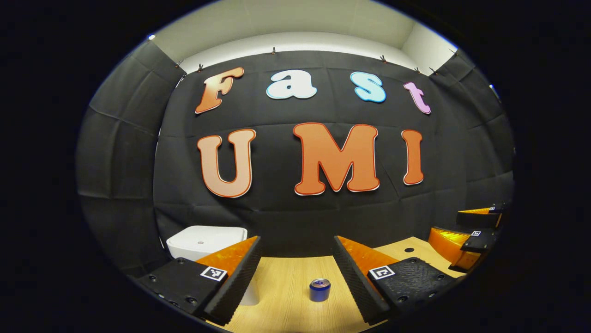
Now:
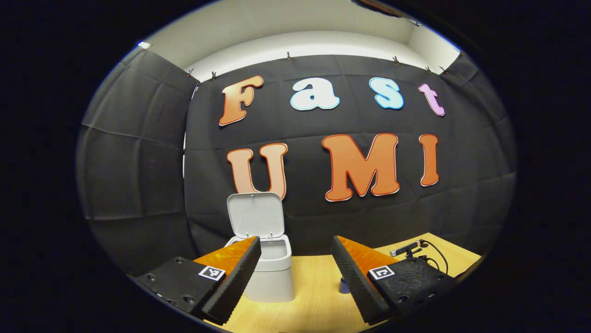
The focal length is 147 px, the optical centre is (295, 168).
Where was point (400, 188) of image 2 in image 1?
[380, 185]
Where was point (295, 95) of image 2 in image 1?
[272, 85]
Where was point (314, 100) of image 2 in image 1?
[290, 89]
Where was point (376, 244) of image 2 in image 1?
hidden
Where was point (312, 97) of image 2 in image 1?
[289, 87]
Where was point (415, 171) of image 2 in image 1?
[397, 168]
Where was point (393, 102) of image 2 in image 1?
[374, 95]
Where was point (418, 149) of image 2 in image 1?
[400, 144]
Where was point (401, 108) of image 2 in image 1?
[383, 102]
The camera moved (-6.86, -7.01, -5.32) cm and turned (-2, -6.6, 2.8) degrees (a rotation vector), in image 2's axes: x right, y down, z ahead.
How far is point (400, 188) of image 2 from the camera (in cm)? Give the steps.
Match in image 1: (380, 185)
Lens distortion: too large to triangulate
Depth by eye ≈ 59.8 cm
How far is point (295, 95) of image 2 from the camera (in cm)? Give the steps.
Match in image 1: (272, 85)
Lens distortion: too large to triangulate
Depth by eye ≈ 69.3 cm
